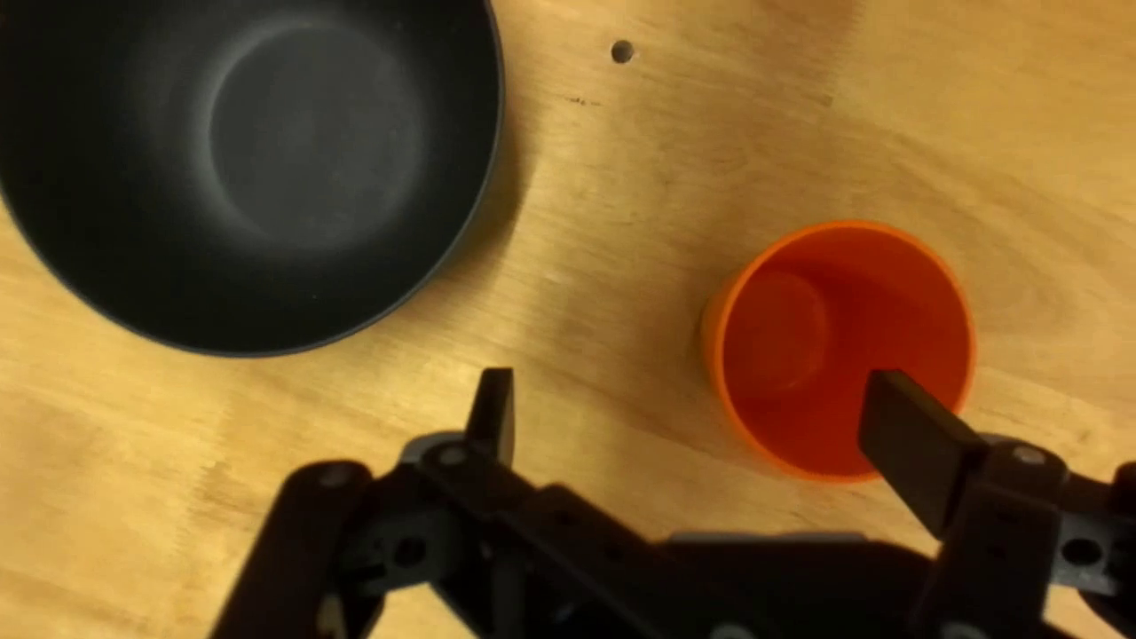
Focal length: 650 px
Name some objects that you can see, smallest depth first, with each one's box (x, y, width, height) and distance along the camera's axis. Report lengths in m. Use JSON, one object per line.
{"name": "black bowl", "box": [0, 0, 503, 356], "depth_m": 0.274}
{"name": "orange cup", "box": [701, 221, 274, 261], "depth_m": 0.274}

